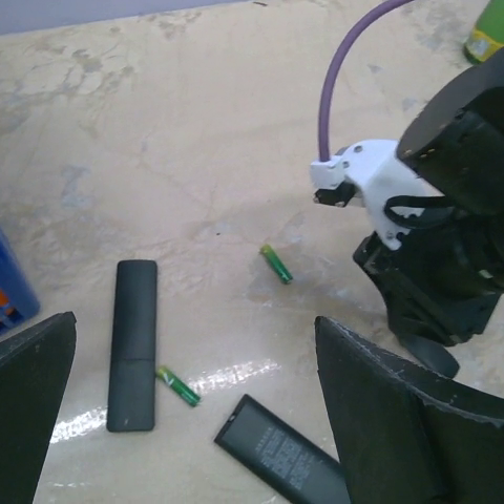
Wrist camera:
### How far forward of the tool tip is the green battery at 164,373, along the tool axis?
roughly 7.5 cm

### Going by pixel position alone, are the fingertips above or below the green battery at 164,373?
above

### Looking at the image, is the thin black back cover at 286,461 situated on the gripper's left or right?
right

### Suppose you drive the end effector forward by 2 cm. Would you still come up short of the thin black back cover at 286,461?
no

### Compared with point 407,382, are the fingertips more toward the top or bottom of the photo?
top

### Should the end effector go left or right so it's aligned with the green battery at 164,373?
left

